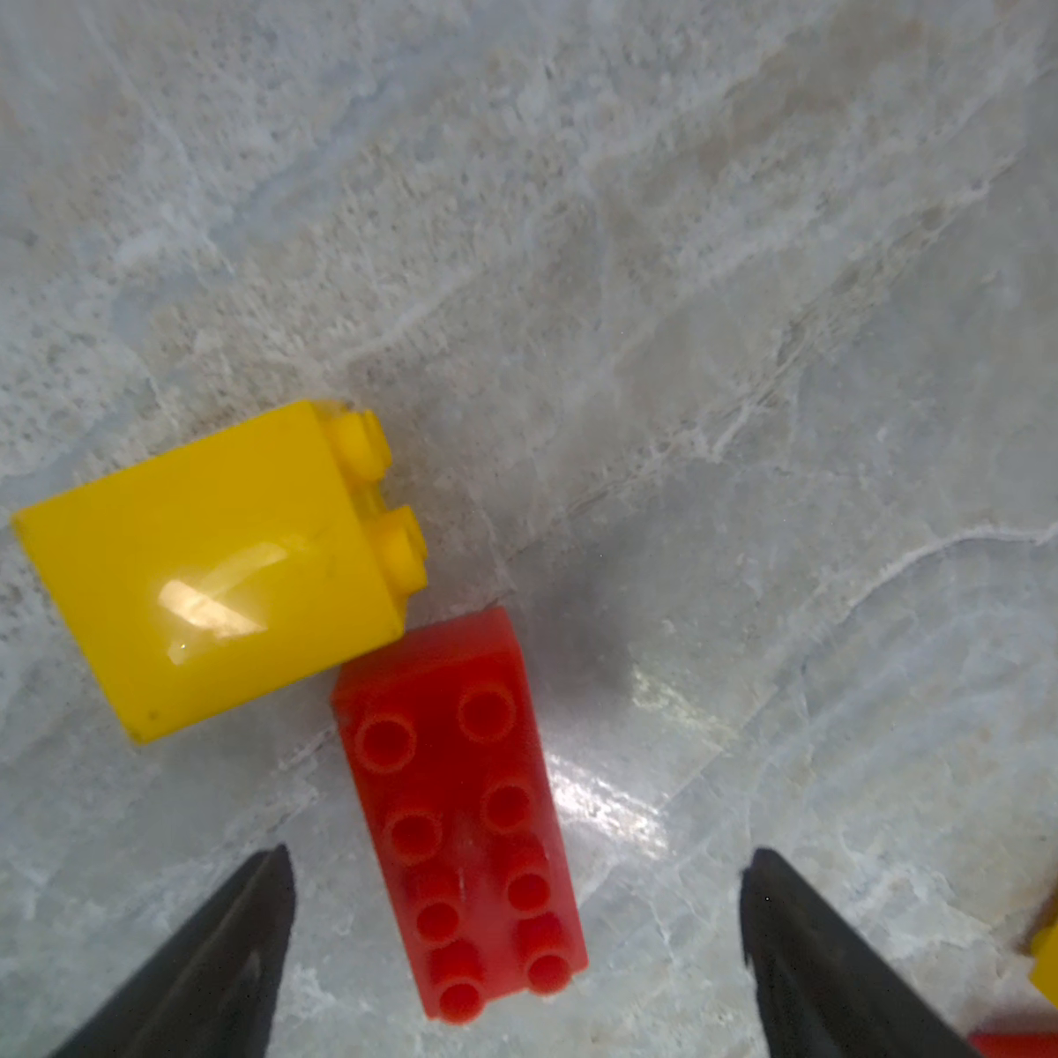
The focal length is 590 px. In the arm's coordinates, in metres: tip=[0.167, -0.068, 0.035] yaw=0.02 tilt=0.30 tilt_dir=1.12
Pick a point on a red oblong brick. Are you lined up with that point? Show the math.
Red oblong brick: pixel (443, 761)
Spot straight below the gripper: (503, 847)
Error right in the picture ≈ -0.010 m
Error up in the picture ≈ 0.016 m
Picture right, in the arm's axes = (cos(yaw), sin(yaw)) = (cos(0.02), sin(0.02)) = (1.000, 0.020)
Picture up, in the arm's axes = (-sin(yaw), cos(yaw)) = (-0.020, 1.000)
Move = error right × picture right + error up × picture up = -0.010 × (1.000, 0.020) + 0.016 × (-0.020, 1.000) = (-0.010, 0.016) m
Goal = tip + move = (0.167, -0.068) + (-0.010, 0.016) = (0.157, -0.052) m
Distance to move = √((-0.010)² + 0.016²) = 0.019 m
Lined up (within 0.02 m)? 0.019 < 0.02, so yes
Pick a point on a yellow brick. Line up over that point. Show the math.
Yellow brick: pixel (223, 567)
Spot straight below the gripper: (503, 847)
Error right in the picture ≈ -0.037 m
Error up in the picture ≈ 0.051 m
Picture right, in the arm's axes = (cos(yaw), sin(yaw)) = (cos(0.02), sin(0.02)) = (1.000, 0.020)
Picture up, in the arm's axes = (-sin(yaw), cos(yaw)) = (-0.020, 1.000)
Move = error right × picture right + error up × picture up = -0.037 × (1.000, 0.020) + 0.051 × (-0.020, 1.000) = (-0.038, 0.050) m
Goal = tip + move = (0.167, -0.068) + (-0.038, 0.050) = (0.129, -0.018) m
Distance to move = √((-0.038)² + 0.050²) = 0.063 m
Lined up to begin with (within 0.02 m)? 0.063 ≥ 0.02, so no
